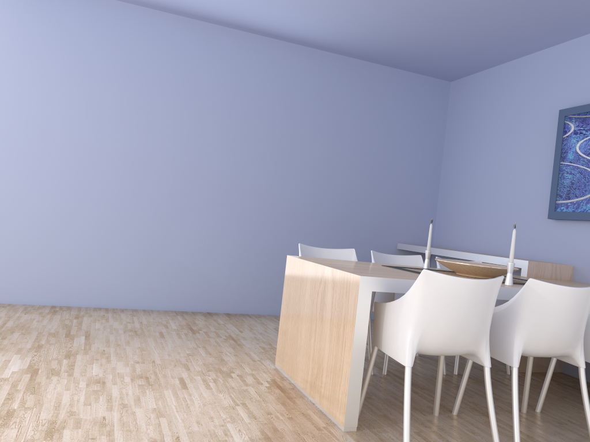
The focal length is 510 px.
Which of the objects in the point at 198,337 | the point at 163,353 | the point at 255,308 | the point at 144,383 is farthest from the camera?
the point at 255,308

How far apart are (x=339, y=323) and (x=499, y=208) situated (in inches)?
116

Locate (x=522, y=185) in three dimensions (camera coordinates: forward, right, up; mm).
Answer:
(4568, 2037, 317)

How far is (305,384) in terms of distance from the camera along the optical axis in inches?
110

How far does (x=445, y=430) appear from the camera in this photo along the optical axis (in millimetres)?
2499

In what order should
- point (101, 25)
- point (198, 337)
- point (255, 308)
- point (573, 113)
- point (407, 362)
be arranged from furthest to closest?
point (255, 308) → point (101, 25) → point (573, 113) → point (198, 337) → point (407, 362)

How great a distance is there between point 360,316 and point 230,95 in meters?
3.12

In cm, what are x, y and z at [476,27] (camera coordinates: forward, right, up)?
(420, 149, 159)

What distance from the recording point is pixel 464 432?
2.49 meters

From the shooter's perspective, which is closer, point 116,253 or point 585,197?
point 585,197

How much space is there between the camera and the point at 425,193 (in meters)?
5.64

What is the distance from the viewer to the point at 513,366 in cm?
241

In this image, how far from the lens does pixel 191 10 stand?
4.51 m

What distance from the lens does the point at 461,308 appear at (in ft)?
7.24

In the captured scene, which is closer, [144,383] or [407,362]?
[407,362]

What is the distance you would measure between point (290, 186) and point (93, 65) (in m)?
2.08

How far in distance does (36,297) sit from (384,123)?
147 inches

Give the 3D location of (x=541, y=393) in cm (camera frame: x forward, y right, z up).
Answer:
(294, 142, -99)

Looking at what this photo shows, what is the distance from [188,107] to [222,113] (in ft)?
1.03

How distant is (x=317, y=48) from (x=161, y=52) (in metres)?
1.52

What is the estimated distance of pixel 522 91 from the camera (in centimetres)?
470

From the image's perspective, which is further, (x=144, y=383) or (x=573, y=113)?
(x=573, y=113)

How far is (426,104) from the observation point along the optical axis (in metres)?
5.61
